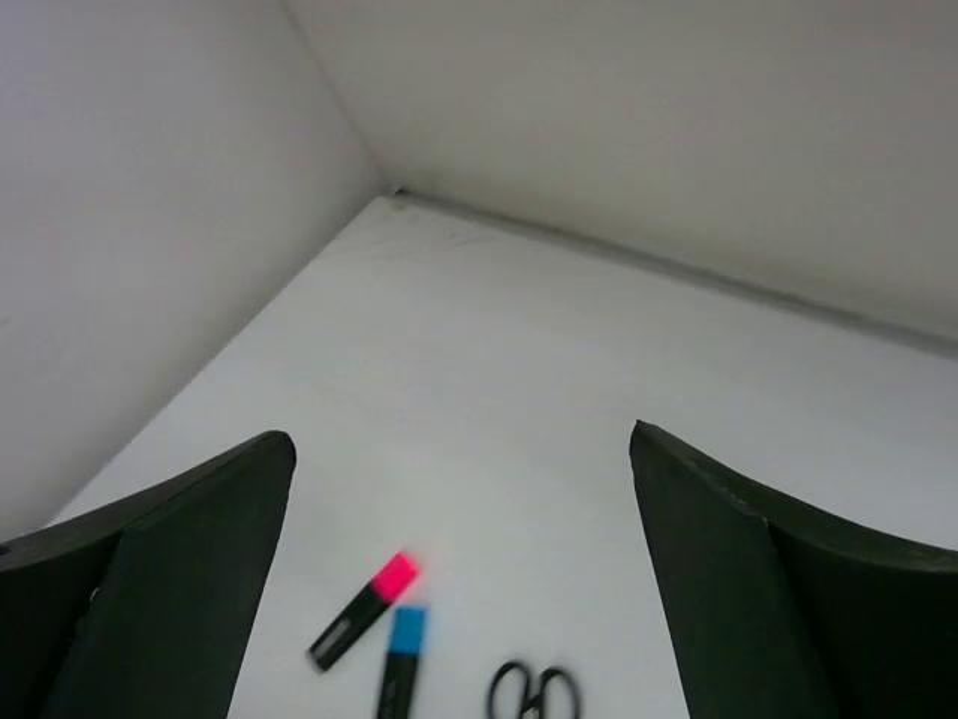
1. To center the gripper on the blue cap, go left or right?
Left
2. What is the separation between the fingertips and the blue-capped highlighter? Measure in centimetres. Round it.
34 cm
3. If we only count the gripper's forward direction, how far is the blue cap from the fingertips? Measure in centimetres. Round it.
6 cm
